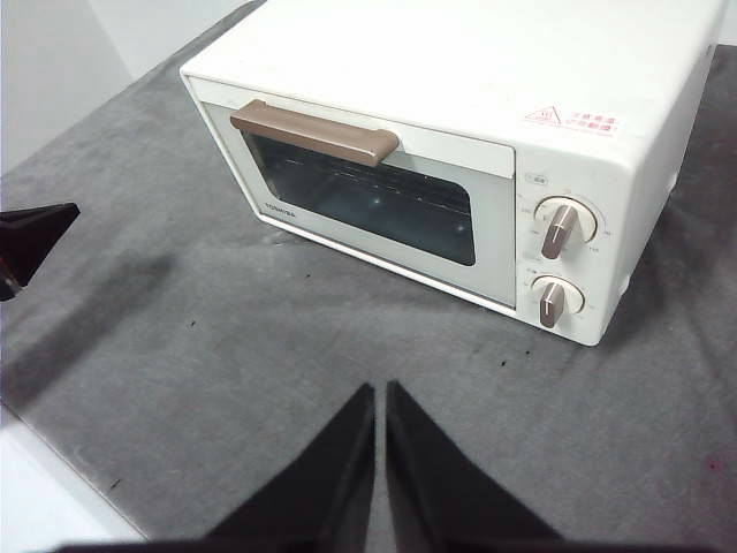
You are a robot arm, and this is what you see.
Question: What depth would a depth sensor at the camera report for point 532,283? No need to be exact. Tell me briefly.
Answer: Around 0.37 m.

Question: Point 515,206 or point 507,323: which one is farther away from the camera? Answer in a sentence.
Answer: Point 507,323 sits farther back.

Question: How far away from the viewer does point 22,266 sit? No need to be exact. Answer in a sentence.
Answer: The depth is 0.43 m.

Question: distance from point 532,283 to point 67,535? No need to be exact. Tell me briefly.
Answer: About 0.41 m, straight-line.

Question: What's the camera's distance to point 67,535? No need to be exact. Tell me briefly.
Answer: Roughly 0.41 m from the viewpoint.

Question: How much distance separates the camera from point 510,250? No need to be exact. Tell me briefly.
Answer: Maybe 0.36 m.

